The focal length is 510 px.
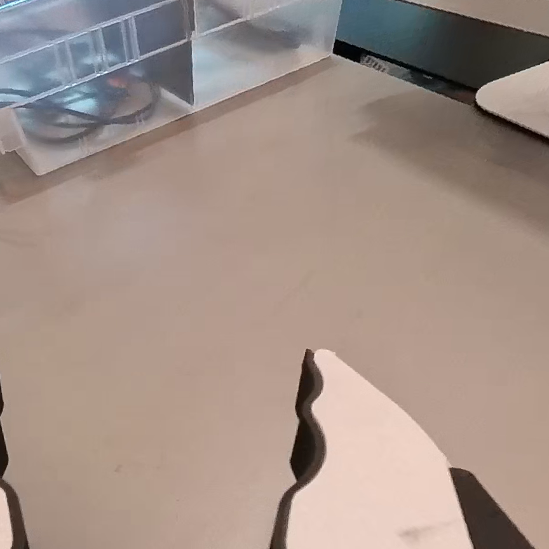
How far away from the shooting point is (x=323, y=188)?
1.095 ft

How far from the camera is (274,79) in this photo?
459 mm

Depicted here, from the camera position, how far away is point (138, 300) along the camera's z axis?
0.845 ft

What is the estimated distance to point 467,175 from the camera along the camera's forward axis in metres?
0.34

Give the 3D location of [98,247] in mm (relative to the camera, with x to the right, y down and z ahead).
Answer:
(-104, -15, 292)

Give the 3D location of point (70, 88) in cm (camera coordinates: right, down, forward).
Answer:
(-13.6, -11.9, 34.1)

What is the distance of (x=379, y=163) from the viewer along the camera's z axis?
354 millimetres

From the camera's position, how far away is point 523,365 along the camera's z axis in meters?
0.23

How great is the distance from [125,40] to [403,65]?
8.66 inches

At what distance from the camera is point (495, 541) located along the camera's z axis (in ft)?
0.26

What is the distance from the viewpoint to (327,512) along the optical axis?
0.08 metres

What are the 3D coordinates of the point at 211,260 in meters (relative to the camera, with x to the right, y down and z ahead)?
(-0.036, -0.006, 0.282)

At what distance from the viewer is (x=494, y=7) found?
0.54 meters
